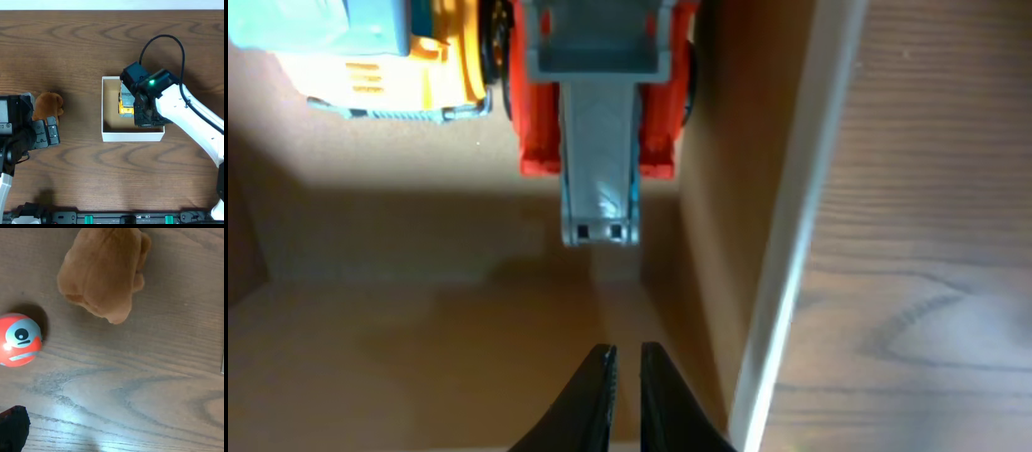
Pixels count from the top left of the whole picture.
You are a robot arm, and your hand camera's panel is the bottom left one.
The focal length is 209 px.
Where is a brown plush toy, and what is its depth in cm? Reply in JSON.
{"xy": [104, 273], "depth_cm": 20.0}
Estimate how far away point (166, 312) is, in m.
0.286
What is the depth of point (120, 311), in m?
0.233
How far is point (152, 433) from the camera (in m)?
0.288
